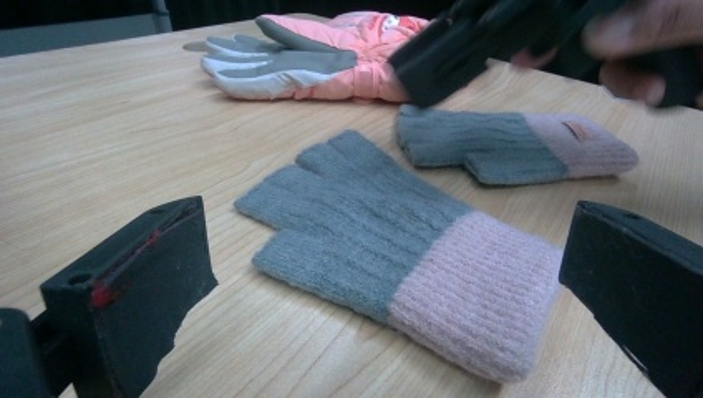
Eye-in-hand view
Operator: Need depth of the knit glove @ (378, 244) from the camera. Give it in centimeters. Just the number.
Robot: 16.9
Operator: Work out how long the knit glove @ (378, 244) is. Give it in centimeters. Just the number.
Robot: 15.2
